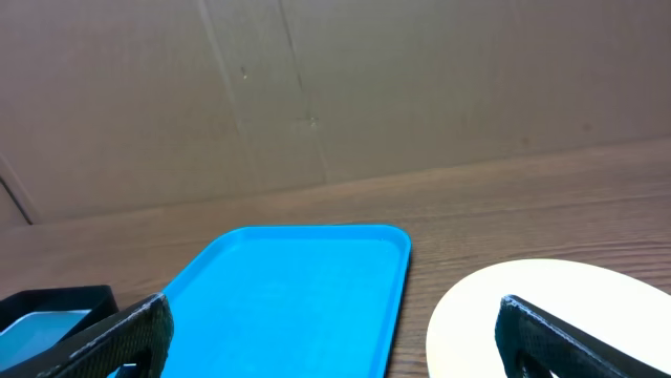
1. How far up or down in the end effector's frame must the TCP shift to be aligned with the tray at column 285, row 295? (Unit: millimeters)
down 201
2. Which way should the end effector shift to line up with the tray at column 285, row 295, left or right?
left
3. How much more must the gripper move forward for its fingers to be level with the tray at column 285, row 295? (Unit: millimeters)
230
